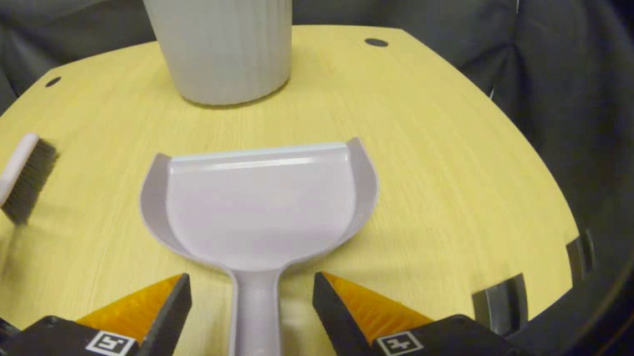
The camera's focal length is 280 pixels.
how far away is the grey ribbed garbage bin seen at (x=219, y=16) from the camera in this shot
Estimated at 19 cm.
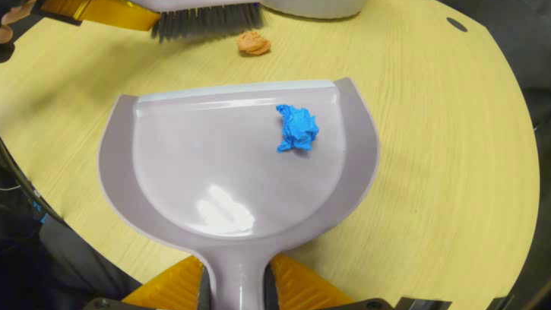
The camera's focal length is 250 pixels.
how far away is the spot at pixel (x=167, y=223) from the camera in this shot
Estimated at 14 cm.
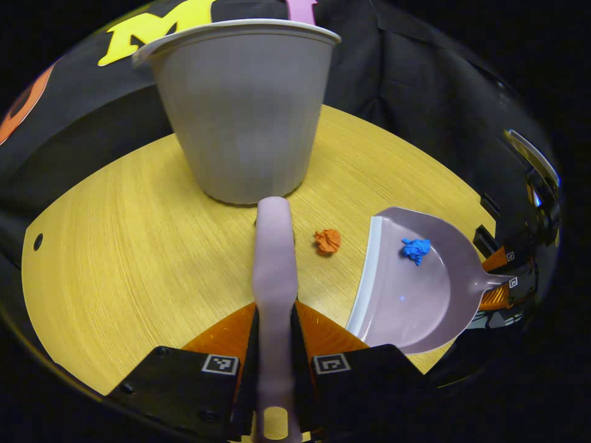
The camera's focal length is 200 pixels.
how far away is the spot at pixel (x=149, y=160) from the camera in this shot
Estimated at 35 cm.
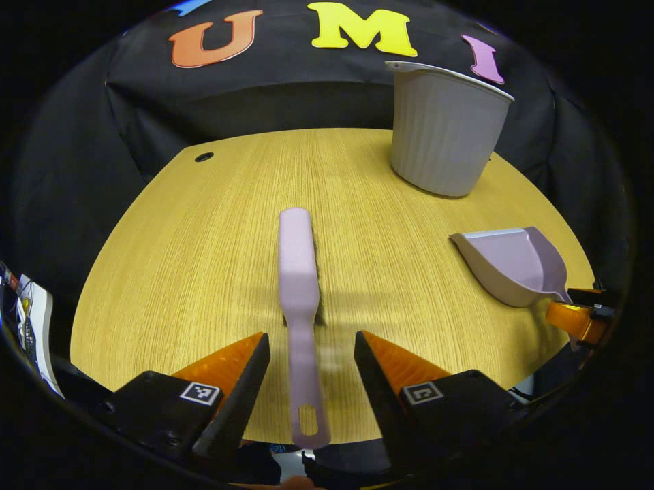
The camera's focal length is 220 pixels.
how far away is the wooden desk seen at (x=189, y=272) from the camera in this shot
Estimated at 24 cm.
